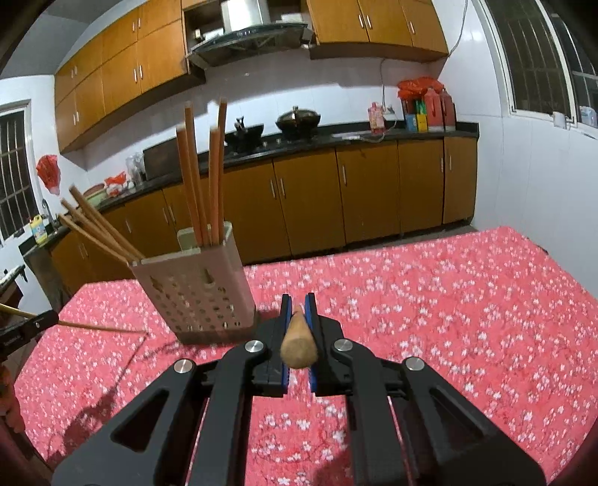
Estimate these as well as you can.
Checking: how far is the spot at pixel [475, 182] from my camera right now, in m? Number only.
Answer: 1.376
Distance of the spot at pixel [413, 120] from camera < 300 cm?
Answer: yes
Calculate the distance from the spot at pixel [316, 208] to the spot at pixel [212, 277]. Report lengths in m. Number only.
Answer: 1.241
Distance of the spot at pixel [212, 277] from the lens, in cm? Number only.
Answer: 23.2
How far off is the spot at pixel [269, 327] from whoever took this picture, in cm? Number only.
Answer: 9.2
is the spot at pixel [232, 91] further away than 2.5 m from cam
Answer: no
